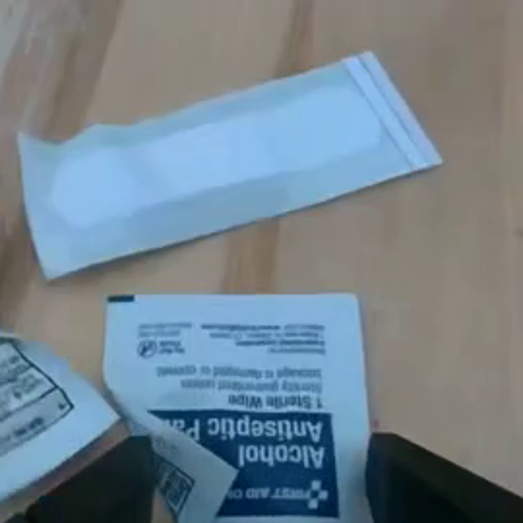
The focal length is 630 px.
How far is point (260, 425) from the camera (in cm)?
11.4
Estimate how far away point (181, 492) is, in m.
0.11
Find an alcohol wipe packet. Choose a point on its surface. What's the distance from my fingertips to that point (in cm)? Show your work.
Where the fingertips would meet: at (259, 457), depth ≈ 10.9 cm
Alcohol wipe packet: at (241, 419), depth ≈ 11.5 cm
Ahead = object depth − fingertip depth = 11.5 − 10.9 = 0.6 cm
Right of the fingertips ≈ -0.3 cm
Down from the fingertips ≈ -0.6 cm
Straight-line distance = √(ahead² + right² + down²) = √(0.6² + (-0.3)² + (-0.6)²) = 0.9 cm
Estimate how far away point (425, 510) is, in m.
0.08
